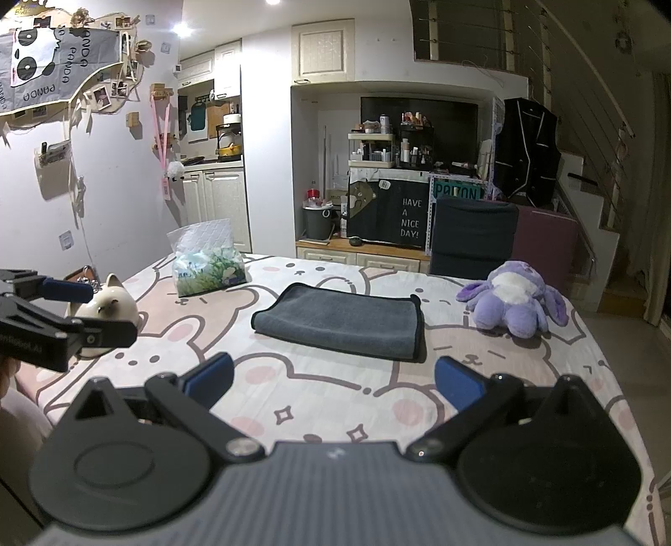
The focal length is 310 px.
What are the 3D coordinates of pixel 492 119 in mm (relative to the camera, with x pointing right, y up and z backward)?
(1069, 1126, -1723)

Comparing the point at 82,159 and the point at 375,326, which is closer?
the point at 375,326

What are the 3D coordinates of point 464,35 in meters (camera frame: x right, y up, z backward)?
(0.879, 1.693, -1.480)

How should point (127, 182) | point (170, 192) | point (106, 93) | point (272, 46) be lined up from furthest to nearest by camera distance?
point (272, 46) → point (170, 192) → point (127, 182) → point (106, 93)

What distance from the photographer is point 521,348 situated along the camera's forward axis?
0.506m

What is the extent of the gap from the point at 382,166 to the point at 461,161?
69.2 centimetres

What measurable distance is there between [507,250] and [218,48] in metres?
2.656

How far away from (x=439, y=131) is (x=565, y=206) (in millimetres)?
1147

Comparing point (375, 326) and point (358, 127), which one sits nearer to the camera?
point (375, 326)

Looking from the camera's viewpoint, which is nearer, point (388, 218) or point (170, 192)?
point (170, 192)

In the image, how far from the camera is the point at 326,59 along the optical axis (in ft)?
5.867

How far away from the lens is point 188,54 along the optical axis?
2047 millimetres

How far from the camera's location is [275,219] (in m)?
2.509

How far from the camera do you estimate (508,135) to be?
1656mm

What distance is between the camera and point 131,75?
833 millimetres

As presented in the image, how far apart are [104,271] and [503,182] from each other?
2287mm

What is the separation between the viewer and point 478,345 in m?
0.525

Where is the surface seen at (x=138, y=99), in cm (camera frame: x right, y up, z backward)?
(-80.7, 75.7, -91.6)

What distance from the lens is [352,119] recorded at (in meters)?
2.377

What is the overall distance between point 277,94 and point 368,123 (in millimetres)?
725

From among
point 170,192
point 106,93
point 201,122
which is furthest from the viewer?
point 201,122

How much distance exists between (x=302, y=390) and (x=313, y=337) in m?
0.112

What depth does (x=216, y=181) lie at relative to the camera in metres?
2.525
